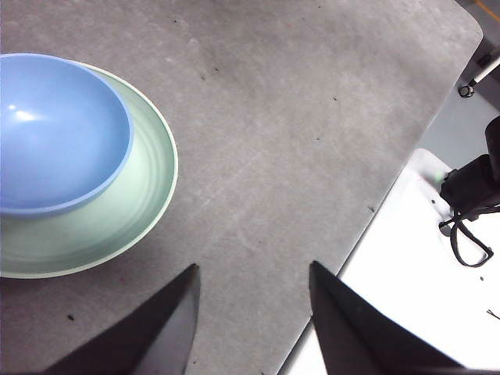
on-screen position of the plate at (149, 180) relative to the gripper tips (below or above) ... above
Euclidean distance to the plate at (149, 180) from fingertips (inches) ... 8.0
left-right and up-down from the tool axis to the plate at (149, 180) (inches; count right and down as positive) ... [-3.6, 1.1]
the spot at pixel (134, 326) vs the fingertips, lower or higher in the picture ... lower
